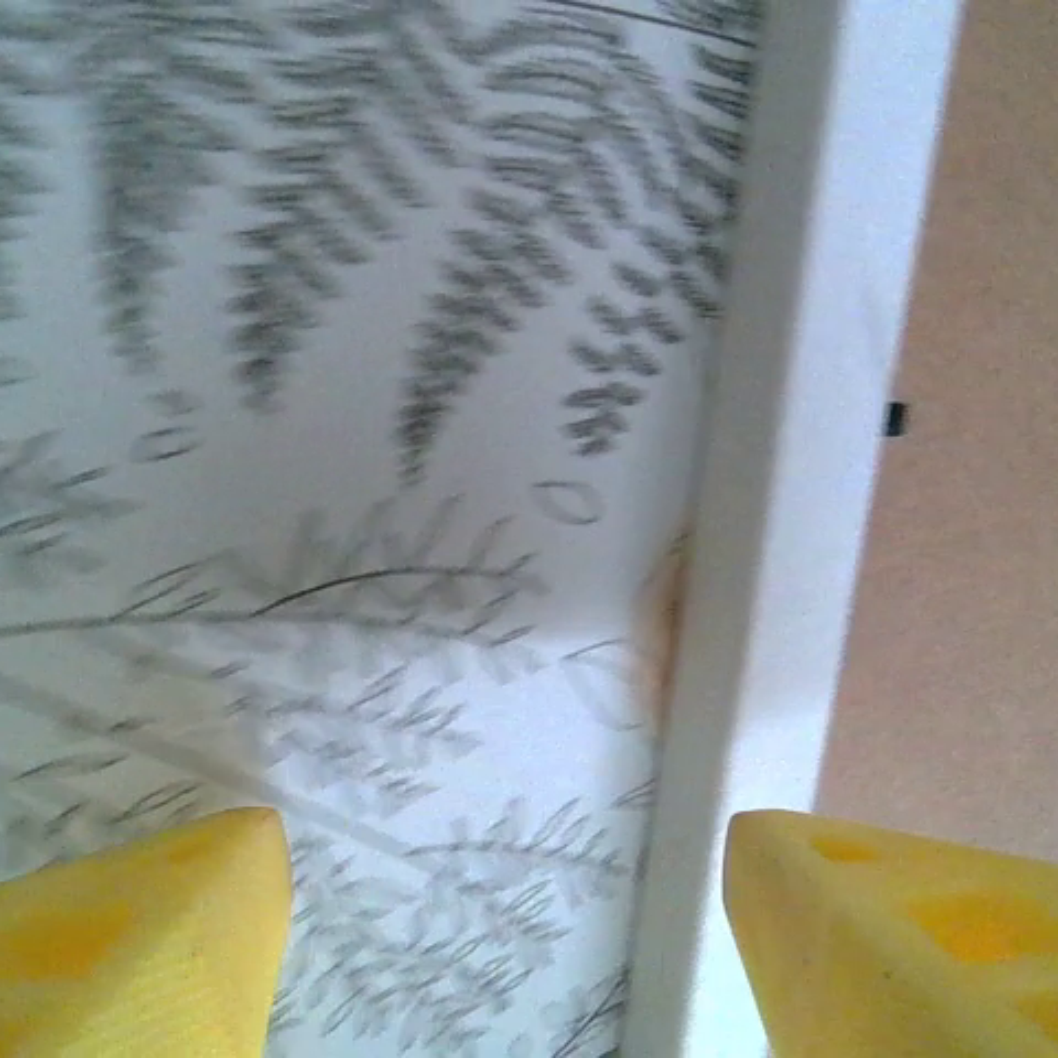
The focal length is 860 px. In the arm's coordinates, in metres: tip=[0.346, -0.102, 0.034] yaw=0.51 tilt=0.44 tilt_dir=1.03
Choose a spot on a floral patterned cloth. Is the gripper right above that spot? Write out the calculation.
Floral patterned cloth: at (263, 336)
Going straight down, the gripper lands at: (483, 760)
Error right in the picture ≈ -0.023 m
Error up in the picture ≈ 0.055 m
Picture right, in the arm's axes = (cos(yaw), sin(yaw)) = (cos(0.51), sin(0.51)) = (0.873, 0.488)
Picture up, in the arm's axes = (-sin(yaw), cos(yaw)) = (-0.488, 0.873)
Move = error right · picture right + error up · picture up = -0.023 · (0.873, 0.488) + 0.055 · (-0.488, 0.873) = (-0.047, 0.037) m
Goal = tip + move = (0.346, -0.102) + (-0.047, 0.037) = (0.299, -0.065) m
Distance to move = √((-0.047)² + 0.037²) = 0.060 m
Lined up (within 0.02 m)? 0.060 ≥ 0.02, so no
